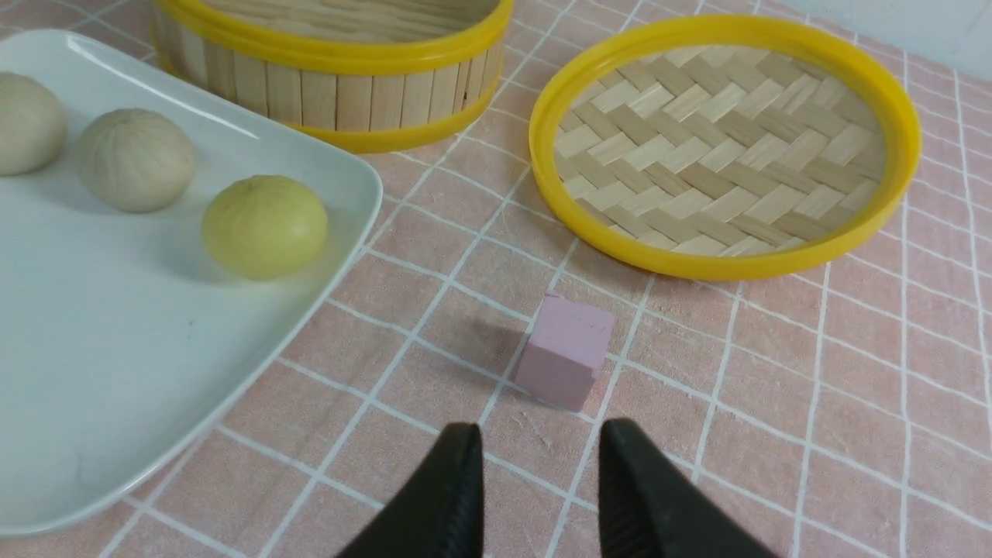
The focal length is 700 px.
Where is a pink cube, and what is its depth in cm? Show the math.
Location: (563, 357)
Opposite edges: (546, 401), (583, 304)
Size in the image = √((583 - 546)² + (401 - 304)²) = 104 px
Physical size ≈ 4.9 cm
Depth = focal length × physical size / size in the image = 700 × 4.9 / 104 = 33.0 cm
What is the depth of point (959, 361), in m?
0.400
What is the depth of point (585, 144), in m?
0.450
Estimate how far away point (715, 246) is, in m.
0.394
